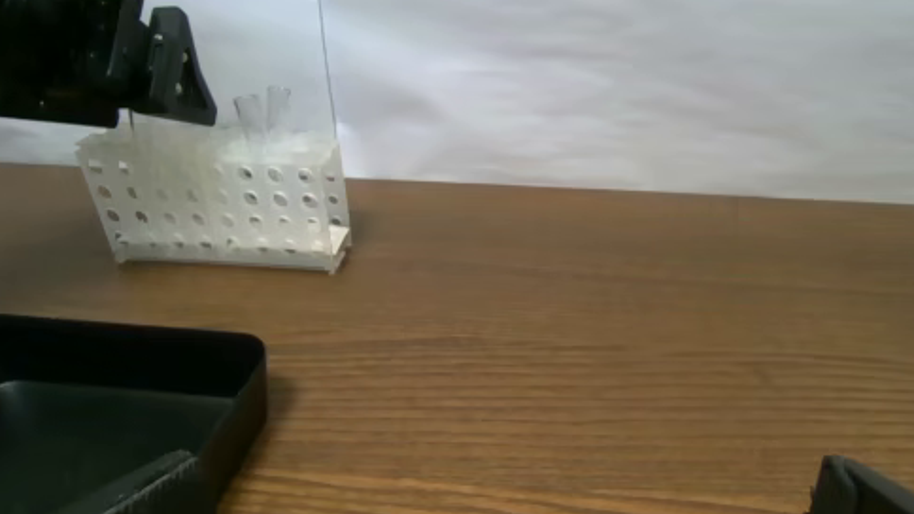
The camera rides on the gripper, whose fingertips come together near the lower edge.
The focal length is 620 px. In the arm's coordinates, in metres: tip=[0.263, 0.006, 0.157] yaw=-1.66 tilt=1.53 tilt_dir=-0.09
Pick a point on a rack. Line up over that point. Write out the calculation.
Rack: pixel (218, 203)
Where the gripper would land: below the image
Offset right in the image: about -0.217 m
Offset up in the image: about 0.348 m
Image right, in the arm's axes = (cos(yaw), sin(yaw)) = (cos(-1.66), sin(-1.66)) = (-0.089, -0.996)
Image up, in the arm's axes = (-sin(yaw), cos(yaw)) = (0.996, -0.089)
Move = offset right * image right + offset up * image up = -0.217 * (-0.089, -0.996) + 0.348 * (0.996, -0.089) = (0.366, 0.185) m
New position = tip + move = (0.263, 0.006) + (0.366, 0.185) = (0.629, 0.191) m
Length of the move = sqrt(0.366^2 + 0.185^2) = 0.410 m
Lined up before the move (within 0.02 m)? 0.410 >= 0.02, so no
